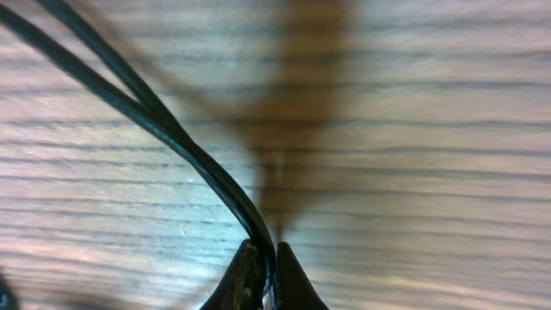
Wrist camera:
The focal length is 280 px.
Point [104, 238] has a depth from the camera of 11.2 centimetres.
Point [102, 269] appears at a camera distance of 12.0 centimetres.
The range from the camera to point [361, 267] is 11.3 centimetres.
Seen from the camera, point [230, 139] lies at a depth of 8.9 centimetres.
In camera coordinates, point [413, 258] has a depth of 11.0 centimetres.
The Euclidean distance from point [230, 139] to point [522, 283] measures 13.2 centimetres.
